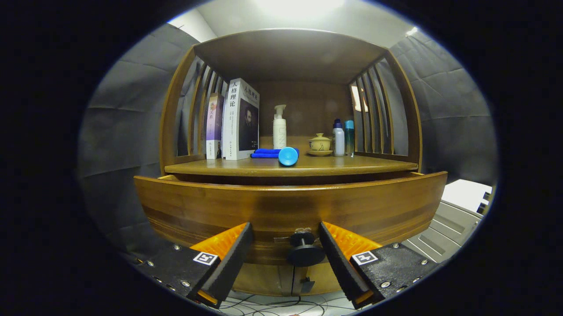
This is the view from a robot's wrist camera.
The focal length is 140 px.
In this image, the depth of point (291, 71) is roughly 17.4 in.
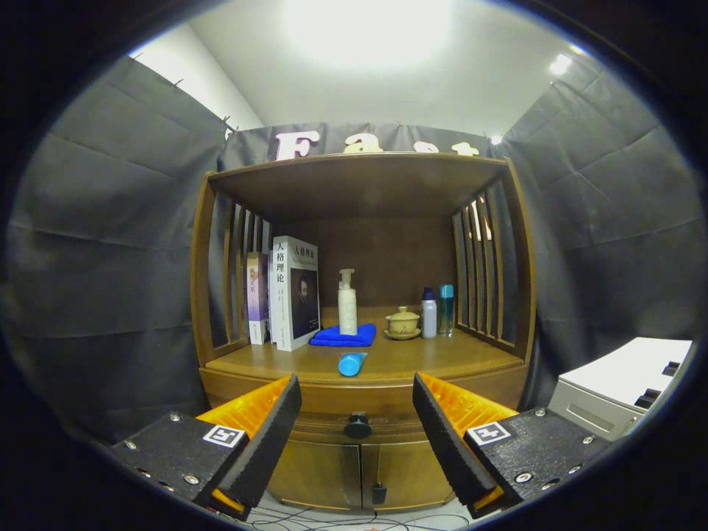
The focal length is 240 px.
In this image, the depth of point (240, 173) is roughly 14.7 in.
